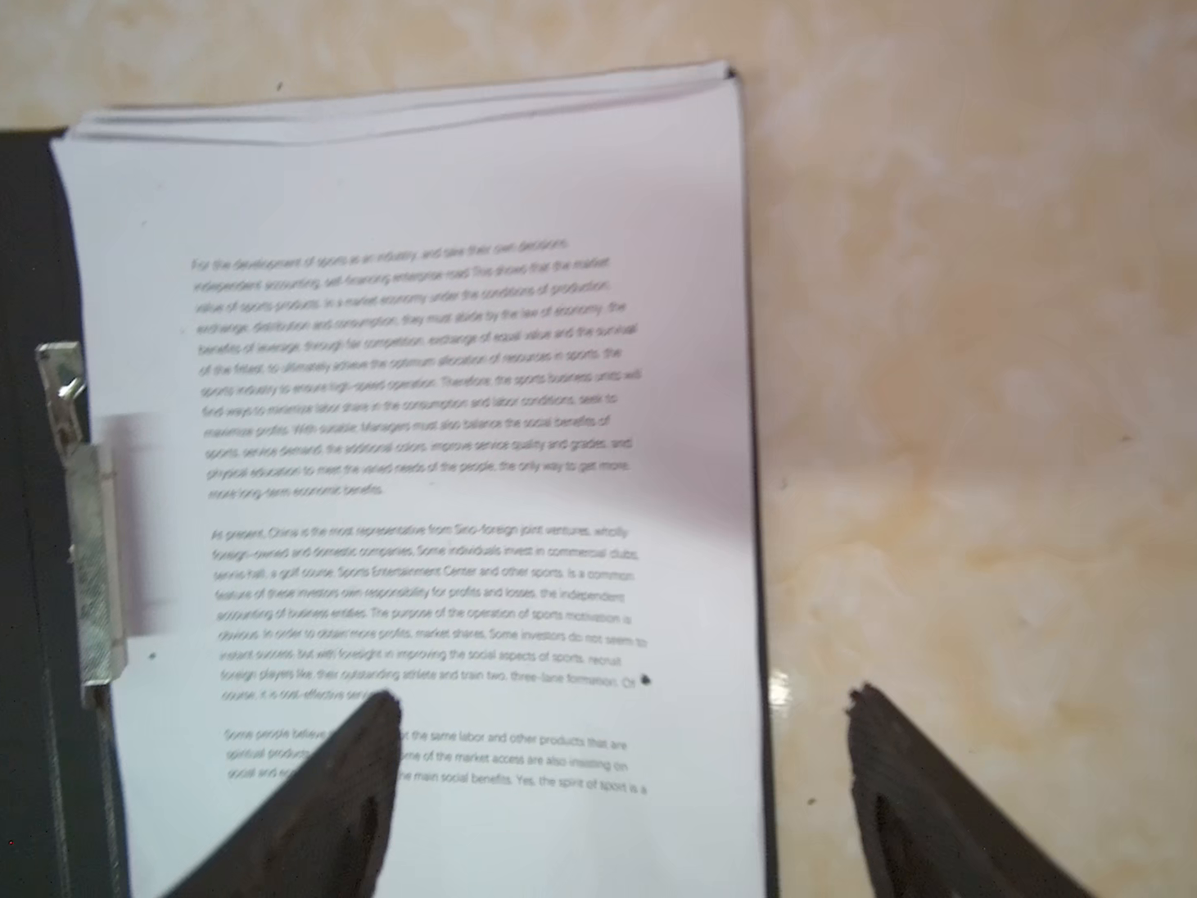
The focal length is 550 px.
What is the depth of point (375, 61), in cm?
18.1
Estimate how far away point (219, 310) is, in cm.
18.3
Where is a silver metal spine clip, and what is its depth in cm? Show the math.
Location: (60, 360)
Opposite edges: (65, 343), (111, 682)
Size in pixels = sqrt((111 - 65)**2 + (682 - 343)**2) = 342 px
Real size ~ 11.0 cm
Distance from the camera = focal length * real size / size in pixels = 550 * 11.0 / 342 = 17.7 cm
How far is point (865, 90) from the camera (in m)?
0.176
